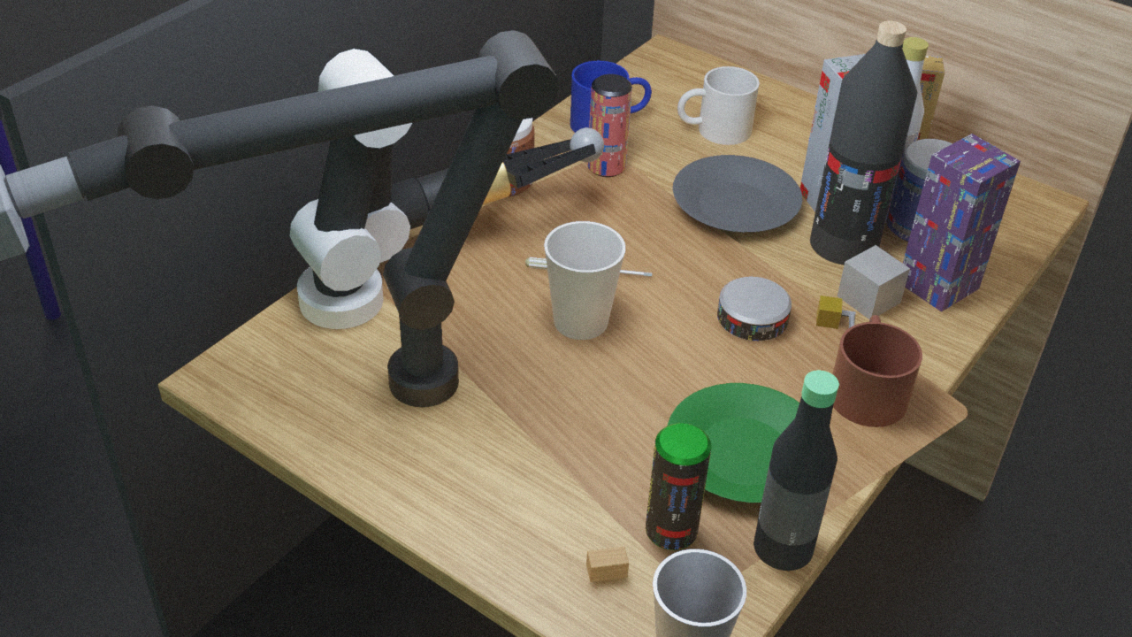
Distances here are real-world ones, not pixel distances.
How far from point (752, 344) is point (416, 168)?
617 mm

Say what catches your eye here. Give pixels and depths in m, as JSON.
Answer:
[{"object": "can", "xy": [753, 309], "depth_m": 1.500}, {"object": "mug", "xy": [881, 357], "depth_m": 1.456}]

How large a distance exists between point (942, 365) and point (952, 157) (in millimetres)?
240

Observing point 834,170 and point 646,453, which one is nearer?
point 646,453

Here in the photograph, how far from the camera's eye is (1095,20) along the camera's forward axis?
1.606 meters

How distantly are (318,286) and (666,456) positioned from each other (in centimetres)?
51.1

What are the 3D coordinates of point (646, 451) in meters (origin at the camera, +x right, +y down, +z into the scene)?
(0.087, 0.142, 1.375)

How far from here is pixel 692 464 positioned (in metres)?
1.190

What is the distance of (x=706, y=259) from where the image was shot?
1621 mm

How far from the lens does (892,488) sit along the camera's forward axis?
7.102 ft

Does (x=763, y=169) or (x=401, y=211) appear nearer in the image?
(x=401, y=211)

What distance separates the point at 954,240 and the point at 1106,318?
118.1 centimetres

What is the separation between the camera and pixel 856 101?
1.476 m

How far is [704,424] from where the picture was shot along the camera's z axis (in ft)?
4.590

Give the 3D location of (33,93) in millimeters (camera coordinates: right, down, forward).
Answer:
(-528, -223, 1276)

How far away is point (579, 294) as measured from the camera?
144.4 centimetres

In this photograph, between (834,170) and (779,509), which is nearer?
(779,509)

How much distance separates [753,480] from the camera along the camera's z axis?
1.344 metres
